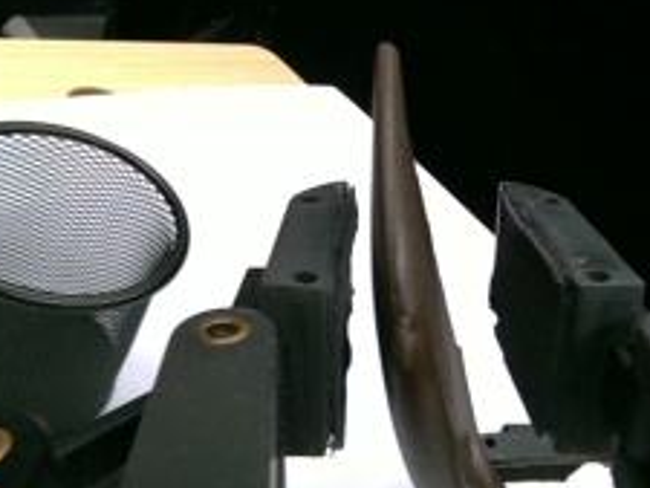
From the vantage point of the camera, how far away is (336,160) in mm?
537

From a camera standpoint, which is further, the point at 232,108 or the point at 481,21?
the point at 481,21

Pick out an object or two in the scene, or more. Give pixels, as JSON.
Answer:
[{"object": "mesh cup", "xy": [36, 269]}, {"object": "comb", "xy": [408, 324]}]

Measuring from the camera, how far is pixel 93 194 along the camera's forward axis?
263 mm

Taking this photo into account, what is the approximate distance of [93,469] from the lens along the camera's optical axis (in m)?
0.07

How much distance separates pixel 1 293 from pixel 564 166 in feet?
3.79

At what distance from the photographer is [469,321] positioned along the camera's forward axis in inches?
18.05

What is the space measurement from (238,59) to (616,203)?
817mm

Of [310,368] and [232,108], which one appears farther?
[232,108]

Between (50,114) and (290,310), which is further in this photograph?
(50,114)

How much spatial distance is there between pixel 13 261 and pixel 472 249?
0.37 m

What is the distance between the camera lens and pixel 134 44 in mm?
562

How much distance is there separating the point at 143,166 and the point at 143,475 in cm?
21.9

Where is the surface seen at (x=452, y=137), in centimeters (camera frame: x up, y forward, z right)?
(23.1, 133.5, 27.6)

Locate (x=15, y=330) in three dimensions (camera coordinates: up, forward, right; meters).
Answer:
(-0.027, 0.208, -0.097)

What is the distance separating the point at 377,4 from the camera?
1.37m

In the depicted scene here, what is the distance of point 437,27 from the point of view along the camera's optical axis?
1296 mm

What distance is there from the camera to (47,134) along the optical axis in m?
0.25
